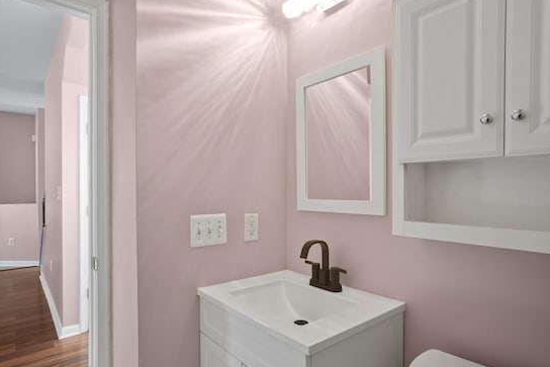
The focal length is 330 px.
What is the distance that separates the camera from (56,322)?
9.95ft

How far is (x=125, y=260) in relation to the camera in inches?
51.3

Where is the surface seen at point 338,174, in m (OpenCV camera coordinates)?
(0.27, -0.04, 1.40)

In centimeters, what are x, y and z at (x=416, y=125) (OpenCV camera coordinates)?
(39, -16, 92)

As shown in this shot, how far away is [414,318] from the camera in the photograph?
1126mm

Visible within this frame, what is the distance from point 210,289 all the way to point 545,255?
109 cm

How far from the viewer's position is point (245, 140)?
1.49 meters

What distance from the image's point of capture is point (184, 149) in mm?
1305

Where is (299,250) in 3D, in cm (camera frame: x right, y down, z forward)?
(12, 31, 157)

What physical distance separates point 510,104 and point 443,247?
0.49 metres

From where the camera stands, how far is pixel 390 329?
3.62 ft

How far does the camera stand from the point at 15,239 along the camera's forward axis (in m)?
5.46

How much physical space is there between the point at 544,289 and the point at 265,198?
105 cm

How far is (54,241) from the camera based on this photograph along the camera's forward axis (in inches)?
130

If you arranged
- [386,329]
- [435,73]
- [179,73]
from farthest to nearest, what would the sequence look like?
[179,73]
[386,329]
[435,73]

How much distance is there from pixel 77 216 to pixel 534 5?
3.19 meters

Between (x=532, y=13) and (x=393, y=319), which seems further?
(x=393, y=319)

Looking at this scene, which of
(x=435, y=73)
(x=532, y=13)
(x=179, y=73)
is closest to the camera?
(x=532, y=13)

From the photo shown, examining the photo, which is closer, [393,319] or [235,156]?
[393,319]

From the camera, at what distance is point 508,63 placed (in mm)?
733

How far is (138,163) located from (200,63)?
48 centimetres

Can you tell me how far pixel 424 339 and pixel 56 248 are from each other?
3313 mm

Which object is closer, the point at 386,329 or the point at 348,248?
the point at 386,329
